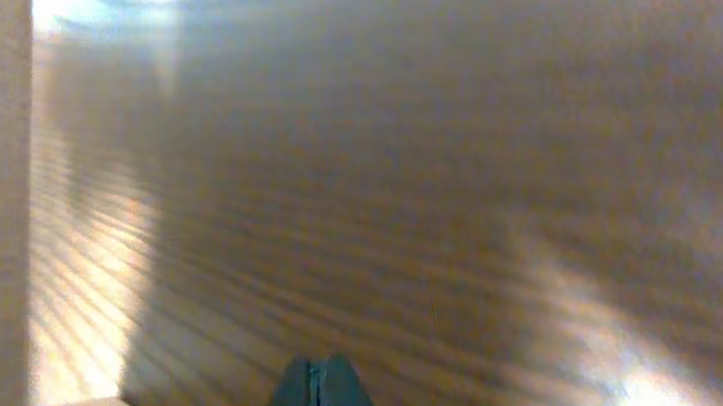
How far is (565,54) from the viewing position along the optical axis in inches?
5.11

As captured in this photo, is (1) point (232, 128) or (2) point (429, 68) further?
(1) point (232, 128)

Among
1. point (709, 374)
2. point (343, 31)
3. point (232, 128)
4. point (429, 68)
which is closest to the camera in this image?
point (709, 374)

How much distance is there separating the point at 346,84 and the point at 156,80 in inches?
5.14

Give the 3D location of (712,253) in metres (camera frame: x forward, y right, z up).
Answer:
(0.108, 0.069, -0.010)

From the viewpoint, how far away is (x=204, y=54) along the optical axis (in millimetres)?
230

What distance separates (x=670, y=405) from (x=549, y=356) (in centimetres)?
2.5

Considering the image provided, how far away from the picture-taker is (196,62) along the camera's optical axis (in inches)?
9.24

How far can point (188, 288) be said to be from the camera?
222mm

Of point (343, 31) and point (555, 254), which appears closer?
point (555, 254)

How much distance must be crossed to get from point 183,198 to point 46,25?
24.7cm

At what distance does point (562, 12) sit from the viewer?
13.1 cm

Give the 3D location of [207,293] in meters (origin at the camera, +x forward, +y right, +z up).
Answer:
(0.212, -0.064, -0.037)

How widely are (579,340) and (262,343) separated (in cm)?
11.0

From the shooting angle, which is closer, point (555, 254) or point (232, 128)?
point (555, 254)

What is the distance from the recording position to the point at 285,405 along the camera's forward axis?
0.072 m

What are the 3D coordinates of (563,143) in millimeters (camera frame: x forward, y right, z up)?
(128, 48, 14)

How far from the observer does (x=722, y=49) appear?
11.0 cm

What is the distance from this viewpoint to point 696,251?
0.360 feet

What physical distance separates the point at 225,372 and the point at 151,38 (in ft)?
0.572

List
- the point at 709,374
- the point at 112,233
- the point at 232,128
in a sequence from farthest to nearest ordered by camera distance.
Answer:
1. the point at 112,233
2. the point at 232,128
3. the point at 709,374

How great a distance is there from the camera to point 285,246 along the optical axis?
186mm

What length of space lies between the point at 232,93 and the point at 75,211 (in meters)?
0.159
